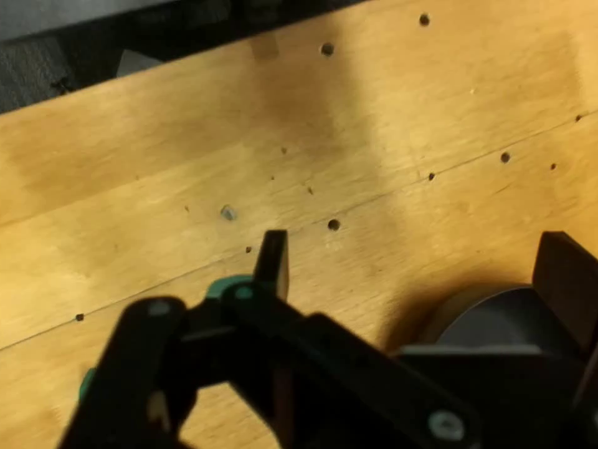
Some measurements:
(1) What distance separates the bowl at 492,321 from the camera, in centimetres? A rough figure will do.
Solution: Depth: 41 cm.
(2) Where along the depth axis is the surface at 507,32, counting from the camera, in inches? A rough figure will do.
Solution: 16 in from the camera.
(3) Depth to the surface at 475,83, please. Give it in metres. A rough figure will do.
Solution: Somewhere near 0.39 m.
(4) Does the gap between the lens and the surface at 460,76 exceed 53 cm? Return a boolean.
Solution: false
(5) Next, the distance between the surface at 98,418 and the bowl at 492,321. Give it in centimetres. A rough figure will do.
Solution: Roughly 40 cm in a straight line.
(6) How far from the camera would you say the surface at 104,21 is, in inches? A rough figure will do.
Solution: Depth: 15 in.
